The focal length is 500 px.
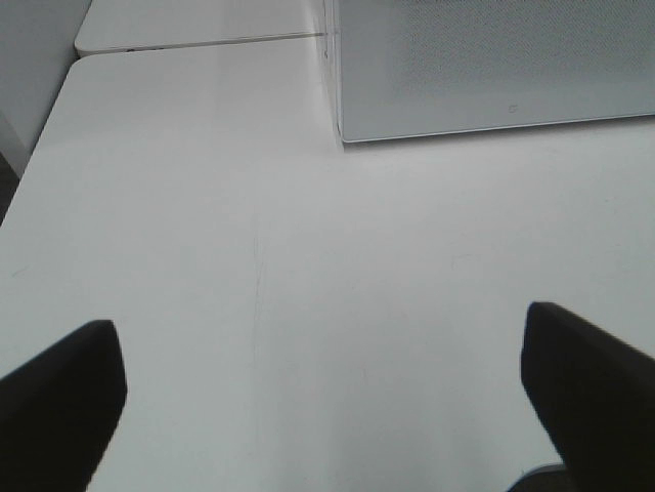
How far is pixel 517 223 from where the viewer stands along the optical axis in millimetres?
465

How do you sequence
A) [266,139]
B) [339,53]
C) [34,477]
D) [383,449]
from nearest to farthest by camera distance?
[34,477]
[383,449]
[339,53]
[266,139]

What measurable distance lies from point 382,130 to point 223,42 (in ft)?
1.024

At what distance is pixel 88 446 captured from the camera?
0.104 meters

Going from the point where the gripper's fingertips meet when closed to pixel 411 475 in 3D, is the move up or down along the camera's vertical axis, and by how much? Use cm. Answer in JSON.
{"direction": "down", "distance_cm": 13.4}

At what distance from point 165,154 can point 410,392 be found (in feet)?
1.194

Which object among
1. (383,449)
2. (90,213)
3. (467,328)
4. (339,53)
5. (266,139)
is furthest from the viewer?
(266,139)

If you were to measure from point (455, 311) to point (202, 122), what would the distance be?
361 millimetres

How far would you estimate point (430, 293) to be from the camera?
16.68 inches

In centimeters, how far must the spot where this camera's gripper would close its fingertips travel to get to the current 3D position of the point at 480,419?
28.0

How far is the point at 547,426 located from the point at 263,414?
286 millimetres

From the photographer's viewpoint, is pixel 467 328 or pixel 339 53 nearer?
pixel 467 328

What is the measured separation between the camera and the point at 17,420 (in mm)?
82

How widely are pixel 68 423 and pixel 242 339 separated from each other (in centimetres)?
31.5

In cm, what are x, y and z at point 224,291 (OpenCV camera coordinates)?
(-8.7, 5.9, 43.7)

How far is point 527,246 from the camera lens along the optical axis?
0.448m

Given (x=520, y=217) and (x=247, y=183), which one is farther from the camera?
(x=247, y=183)

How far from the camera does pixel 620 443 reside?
0.087 m

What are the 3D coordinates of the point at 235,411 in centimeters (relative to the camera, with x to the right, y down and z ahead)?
(-6.5, 13.7, 37.0)

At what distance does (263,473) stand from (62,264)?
0.269 meters

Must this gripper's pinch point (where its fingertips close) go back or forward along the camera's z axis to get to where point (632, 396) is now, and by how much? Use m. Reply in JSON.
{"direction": "back", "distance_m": 0.037}

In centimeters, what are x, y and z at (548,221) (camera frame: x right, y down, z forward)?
(20.3, -0.2, 46.4)

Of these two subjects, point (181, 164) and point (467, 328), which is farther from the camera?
point (181, 164)

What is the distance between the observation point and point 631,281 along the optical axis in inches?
16.50

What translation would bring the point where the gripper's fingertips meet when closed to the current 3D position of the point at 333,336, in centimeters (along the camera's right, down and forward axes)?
(0.6, 5.9, 28.3)

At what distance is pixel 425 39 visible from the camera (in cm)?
44.4

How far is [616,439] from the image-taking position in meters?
0.088
